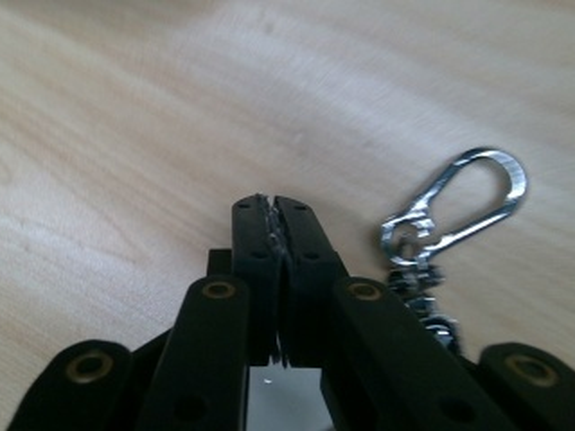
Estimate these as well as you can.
Determine whether the silver carabiner is wider than 2 in.
No.
How big is the silver carabiner along its longest side? Tell me briefly.
Estimated 1.8 in.
Now find how far the keychain @ (415, 275) is from the silver carabiner @ (415, 218). Tell me briefly.
Close to 0.7 in.
